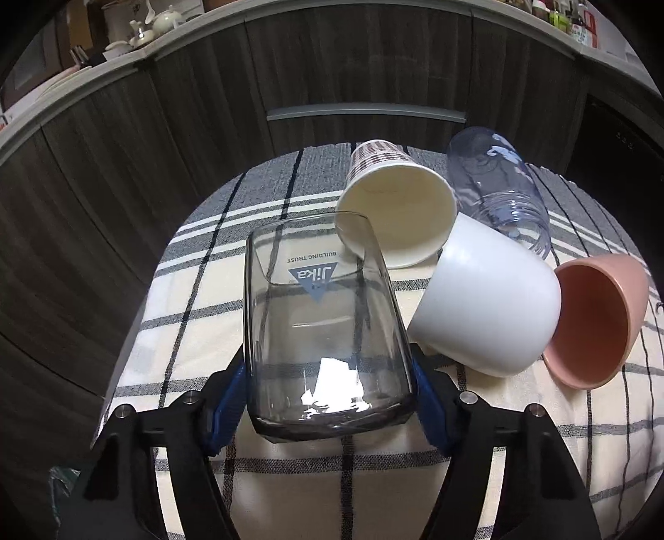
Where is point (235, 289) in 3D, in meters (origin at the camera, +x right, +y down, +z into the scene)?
(-0.066, 0.006, 0.171)

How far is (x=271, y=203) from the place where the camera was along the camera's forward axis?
22.9 cm

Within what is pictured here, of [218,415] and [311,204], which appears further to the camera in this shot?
[311,204]

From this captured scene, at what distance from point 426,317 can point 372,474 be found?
8.1 cm

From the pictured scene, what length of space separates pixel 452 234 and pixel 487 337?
4.4 centimetres

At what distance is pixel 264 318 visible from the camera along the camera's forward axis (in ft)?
0.324

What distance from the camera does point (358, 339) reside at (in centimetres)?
9.3

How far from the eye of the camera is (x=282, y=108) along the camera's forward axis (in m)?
0.628

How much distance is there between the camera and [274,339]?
9.4 cm

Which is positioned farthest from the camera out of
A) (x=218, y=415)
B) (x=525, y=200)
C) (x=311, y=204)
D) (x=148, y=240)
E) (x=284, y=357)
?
(x=148, y=240)

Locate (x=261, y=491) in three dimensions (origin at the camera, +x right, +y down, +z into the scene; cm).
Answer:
(-3.4, 10.5, 9.2)

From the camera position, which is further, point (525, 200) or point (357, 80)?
point (357, 80)

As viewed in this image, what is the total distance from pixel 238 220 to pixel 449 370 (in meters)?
0.207

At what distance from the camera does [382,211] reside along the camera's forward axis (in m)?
0.142

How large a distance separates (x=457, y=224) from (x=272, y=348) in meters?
0.089

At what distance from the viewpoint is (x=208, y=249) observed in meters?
0.200

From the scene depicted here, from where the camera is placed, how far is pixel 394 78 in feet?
1.669
